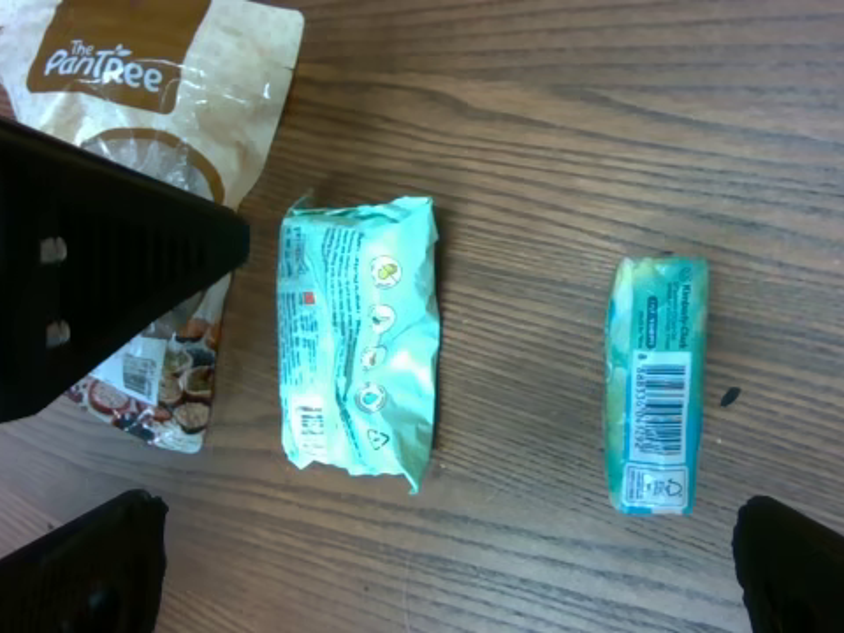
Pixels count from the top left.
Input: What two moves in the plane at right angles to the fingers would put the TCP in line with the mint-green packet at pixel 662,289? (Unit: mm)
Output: 55mm to the right, then 11mm up
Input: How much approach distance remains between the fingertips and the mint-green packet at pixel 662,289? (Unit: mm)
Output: 76mm
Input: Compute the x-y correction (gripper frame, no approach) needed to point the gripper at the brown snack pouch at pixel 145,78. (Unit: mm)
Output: 141mm to the left, then 62mm up
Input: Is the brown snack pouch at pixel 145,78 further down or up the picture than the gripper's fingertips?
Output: up
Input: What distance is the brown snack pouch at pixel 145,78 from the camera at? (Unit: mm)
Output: 248mm
